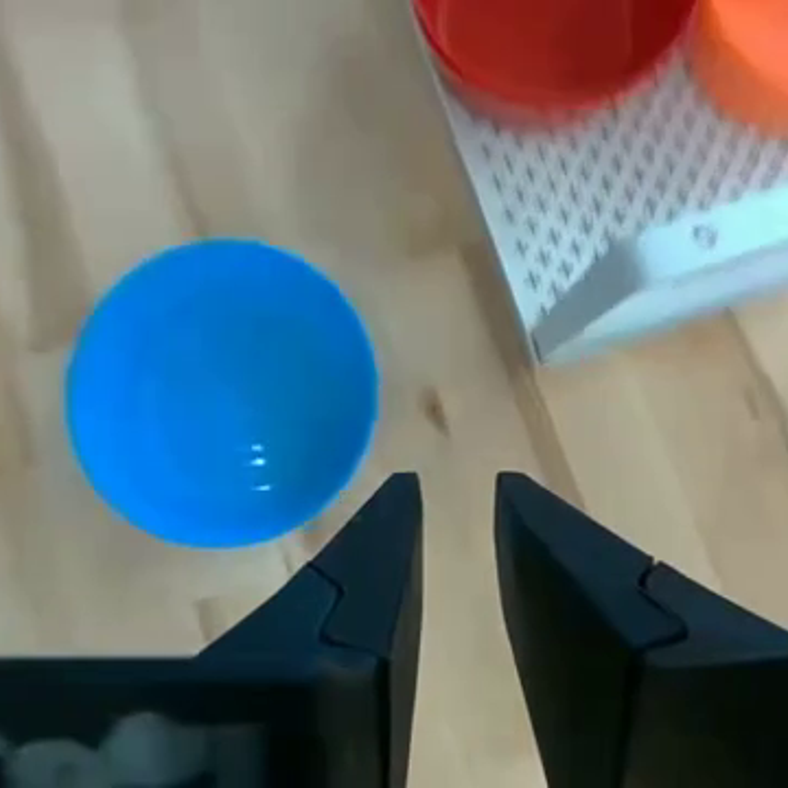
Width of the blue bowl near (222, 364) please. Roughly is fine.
Approximately 12 cm
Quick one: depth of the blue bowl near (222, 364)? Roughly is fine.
Approximately 32 cm
